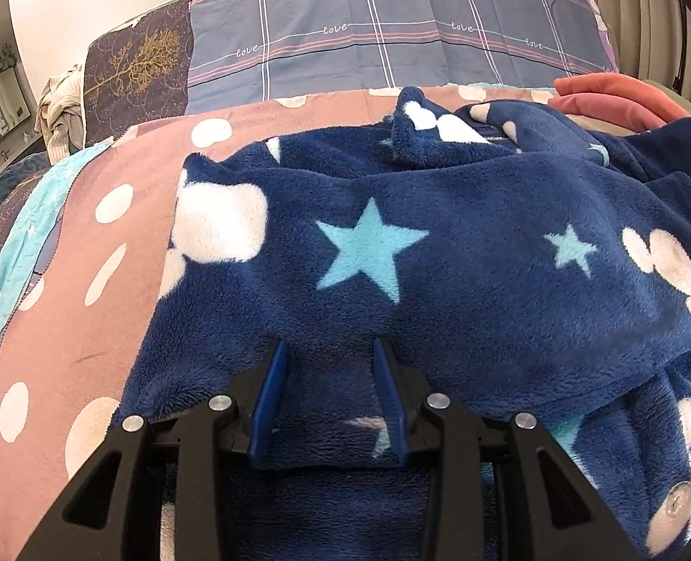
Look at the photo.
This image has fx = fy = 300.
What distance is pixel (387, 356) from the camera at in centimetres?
9.9 centimetres
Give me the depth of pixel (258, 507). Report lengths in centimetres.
7.6 centimetres
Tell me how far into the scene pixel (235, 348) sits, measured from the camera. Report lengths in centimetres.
10.7 centimetres
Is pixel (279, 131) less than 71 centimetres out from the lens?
Yep
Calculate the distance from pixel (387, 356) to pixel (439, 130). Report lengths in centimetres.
14.8 centimetres
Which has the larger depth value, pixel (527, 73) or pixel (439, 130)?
Pixel (527, 73)
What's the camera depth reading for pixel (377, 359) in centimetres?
10.2 centimetres
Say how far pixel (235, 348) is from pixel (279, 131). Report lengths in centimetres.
41.8 centimetres
